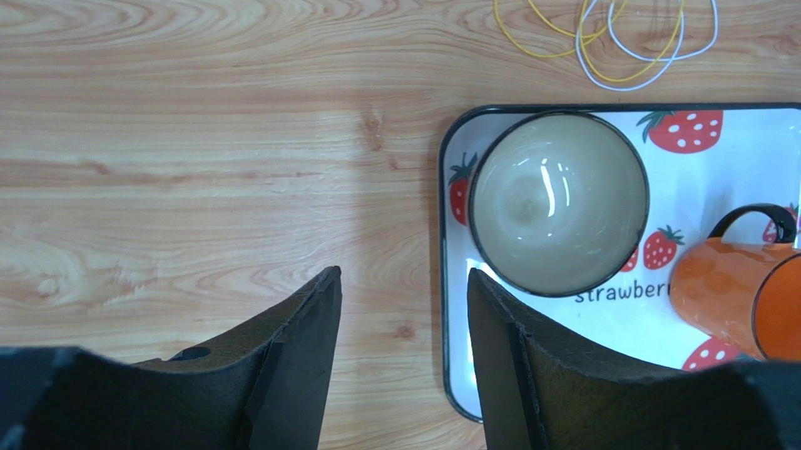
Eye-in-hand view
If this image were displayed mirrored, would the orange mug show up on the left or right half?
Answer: left
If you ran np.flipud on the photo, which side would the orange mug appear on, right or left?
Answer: right
